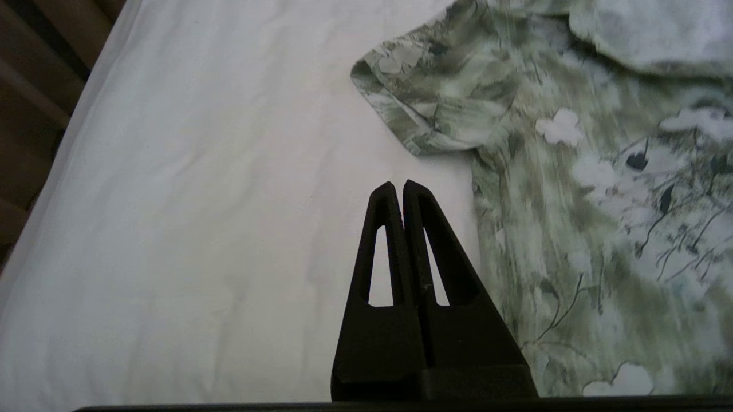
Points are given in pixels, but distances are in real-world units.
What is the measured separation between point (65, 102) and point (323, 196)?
1409 millimetres

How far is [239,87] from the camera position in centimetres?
39.5

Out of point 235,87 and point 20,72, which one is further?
point 20,72

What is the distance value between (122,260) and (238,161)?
5.07 inches

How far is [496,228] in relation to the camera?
0.913 feet

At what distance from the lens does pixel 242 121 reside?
0.371m

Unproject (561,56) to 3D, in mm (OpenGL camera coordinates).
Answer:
(199, 160, -378)

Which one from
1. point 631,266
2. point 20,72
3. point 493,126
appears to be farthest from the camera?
point 20,72

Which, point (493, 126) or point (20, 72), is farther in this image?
point (20, 72)

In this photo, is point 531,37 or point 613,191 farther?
point 531,37

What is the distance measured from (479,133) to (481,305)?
0.850 ft

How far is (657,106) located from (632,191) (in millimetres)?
114

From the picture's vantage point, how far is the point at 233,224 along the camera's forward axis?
1.032ft

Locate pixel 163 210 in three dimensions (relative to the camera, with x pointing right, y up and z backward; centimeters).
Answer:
(-18.3, 0.1, -32.7)

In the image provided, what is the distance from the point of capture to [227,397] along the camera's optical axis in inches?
10.21

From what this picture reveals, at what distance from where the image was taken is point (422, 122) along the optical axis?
1.154ft

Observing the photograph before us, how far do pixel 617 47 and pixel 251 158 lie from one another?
37.3 cm

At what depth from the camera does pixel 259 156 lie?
1.140 ft

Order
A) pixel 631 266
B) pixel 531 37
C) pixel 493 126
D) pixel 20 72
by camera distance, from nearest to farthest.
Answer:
1. pixel 631 266
2. pixel 493 126
3. pixel 531 37
4. pixel 20 72

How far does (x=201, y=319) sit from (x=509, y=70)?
1.190 ft

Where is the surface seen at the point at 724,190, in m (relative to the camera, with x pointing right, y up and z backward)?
(0.269, 0.016, -0.276)

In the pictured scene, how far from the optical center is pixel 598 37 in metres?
0.362

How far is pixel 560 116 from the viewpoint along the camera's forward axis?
13.06 inches
